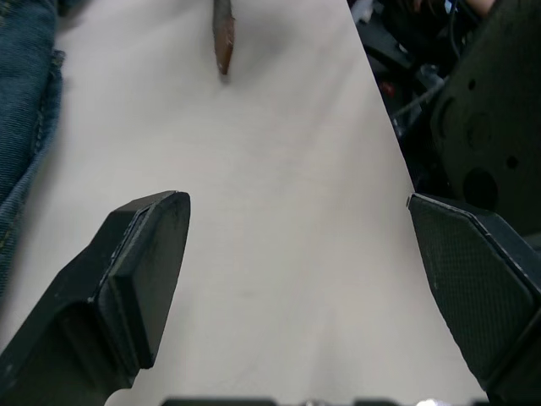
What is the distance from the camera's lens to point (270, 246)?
18.6 cm

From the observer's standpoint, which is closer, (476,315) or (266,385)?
(476,315)

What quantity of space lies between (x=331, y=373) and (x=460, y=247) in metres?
0.111

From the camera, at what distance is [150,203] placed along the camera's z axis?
0.077 m

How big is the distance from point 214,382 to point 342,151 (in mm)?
187

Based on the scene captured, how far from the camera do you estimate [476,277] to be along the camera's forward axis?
69mm

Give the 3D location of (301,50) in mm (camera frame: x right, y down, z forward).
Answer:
(31, -150, 325)

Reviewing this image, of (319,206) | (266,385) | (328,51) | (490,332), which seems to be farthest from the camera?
(328,51)

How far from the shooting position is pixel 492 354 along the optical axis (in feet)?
0.214

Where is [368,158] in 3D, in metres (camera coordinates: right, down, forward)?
(0.080, -0.036, 0.269)

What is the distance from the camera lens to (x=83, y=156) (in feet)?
0.575

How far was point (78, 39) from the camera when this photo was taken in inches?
8.61

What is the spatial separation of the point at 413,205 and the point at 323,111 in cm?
19.9

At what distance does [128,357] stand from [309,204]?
164 mm

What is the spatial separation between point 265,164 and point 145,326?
0.548 feet

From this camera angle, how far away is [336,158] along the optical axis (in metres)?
0.253

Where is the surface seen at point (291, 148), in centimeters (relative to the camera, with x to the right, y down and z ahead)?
(1.5, -3.9, 24.0)

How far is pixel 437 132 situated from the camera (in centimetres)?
26.9

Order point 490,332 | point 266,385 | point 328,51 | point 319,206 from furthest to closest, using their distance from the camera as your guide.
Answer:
point 328,51 → point 319,206 → point 266,385 → point 490,332

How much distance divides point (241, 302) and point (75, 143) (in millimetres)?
123

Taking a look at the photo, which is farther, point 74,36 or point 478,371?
point 74,36

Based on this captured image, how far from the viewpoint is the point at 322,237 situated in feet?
0.666

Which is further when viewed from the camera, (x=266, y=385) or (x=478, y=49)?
(x=478, y=49)
